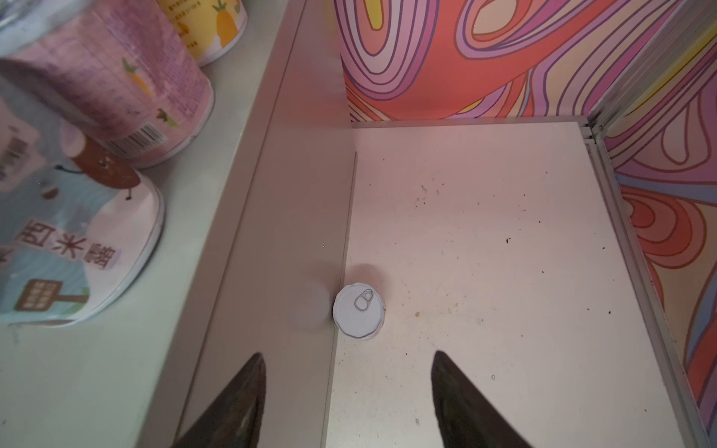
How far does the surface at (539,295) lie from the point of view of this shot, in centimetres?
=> 40 centimetres
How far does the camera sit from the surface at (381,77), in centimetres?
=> 53 centimetres
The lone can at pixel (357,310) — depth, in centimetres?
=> 37 centimetres
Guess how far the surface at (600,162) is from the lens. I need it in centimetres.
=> 49 centimetres
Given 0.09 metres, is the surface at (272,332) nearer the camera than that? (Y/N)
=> N
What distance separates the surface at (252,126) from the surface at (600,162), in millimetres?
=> 651 millimetres
